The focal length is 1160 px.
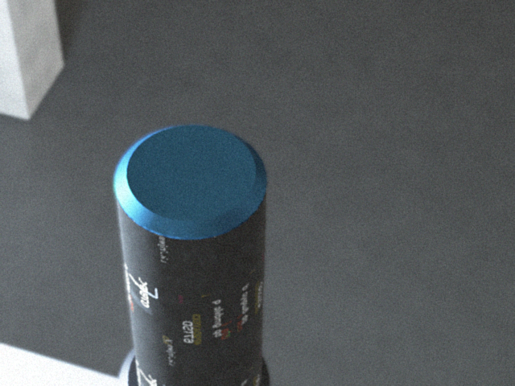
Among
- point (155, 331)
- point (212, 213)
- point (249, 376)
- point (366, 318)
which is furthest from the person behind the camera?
point (366, 318)

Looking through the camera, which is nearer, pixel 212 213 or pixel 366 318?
pixel 212 213

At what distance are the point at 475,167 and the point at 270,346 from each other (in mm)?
504

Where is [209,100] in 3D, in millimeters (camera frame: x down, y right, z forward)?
(-164, -85, 2055)

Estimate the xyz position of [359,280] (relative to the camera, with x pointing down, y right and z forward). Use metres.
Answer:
(0.136, 0.158, 1.799)

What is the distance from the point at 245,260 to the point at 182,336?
4.4 cm

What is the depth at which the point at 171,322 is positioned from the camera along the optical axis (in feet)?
1.40

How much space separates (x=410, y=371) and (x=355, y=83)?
61.1 centimetres

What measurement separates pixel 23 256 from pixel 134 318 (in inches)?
55.59

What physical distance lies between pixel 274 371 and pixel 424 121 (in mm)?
581

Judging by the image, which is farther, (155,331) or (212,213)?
(155,331)

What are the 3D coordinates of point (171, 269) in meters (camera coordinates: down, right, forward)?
(0.027, -0.030, 0.401)

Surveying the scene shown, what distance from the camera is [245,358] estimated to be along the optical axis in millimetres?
457

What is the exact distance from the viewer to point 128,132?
2002 millimetres

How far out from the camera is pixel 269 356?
5.591ft

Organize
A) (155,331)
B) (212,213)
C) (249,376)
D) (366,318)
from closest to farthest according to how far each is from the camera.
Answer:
1. (212,213)
2. (155,331)
3. (249,376)
4. (366,318)

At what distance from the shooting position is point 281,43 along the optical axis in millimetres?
2158

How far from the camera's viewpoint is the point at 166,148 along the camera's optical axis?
0.41 metres

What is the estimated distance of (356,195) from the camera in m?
1.91

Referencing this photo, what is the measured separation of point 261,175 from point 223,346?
0.08 m

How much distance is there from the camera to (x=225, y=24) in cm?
219.2

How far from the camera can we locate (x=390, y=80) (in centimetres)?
209.8

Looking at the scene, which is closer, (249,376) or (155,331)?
(155,331)
